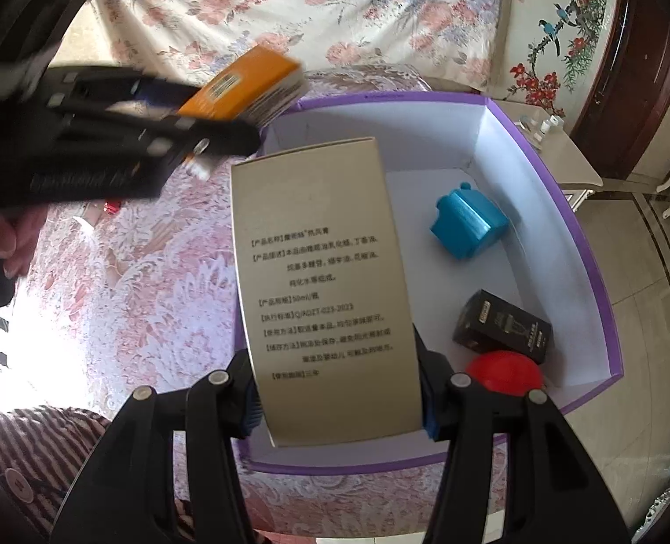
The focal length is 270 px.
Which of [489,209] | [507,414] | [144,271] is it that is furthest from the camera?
[144,271]

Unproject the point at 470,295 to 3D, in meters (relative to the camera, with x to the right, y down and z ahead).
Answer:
(0.134, 0.023, 0.244)

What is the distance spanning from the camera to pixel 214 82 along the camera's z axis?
0.14m

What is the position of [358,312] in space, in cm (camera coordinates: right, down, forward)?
(0.7, 1.2, 7.9)

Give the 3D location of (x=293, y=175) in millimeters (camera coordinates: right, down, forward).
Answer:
(-13, -30, 80)

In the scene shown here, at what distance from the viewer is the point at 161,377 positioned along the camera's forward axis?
24.8 centimetres

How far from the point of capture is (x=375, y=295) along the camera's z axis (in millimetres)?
79

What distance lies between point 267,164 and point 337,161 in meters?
0.02

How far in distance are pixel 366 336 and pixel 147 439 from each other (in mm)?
72

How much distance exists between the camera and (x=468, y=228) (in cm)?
23.1

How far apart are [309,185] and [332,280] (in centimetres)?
3.0

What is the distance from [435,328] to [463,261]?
7.5 centimetres

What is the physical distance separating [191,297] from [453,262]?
30.6cm

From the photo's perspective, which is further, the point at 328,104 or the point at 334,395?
the point at 328,104

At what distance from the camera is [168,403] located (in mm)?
65

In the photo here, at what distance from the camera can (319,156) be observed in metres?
0.08

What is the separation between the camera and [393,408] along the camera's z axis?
0.08 meters

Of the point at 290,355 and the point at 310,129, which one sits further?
the point at 310,129

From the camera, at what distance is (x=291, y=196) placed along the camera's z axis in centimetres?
8.0

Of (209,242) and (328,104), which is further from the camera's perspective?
(209,242)

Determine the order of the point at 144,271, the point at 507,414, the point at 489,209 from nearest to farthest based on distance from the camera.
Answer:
1. the point at 507,414
2. the point at 489,209
3. the point at 144,271

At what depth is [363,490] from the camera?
0.620 feet

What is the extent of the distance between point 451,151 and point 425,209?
3.30 inches
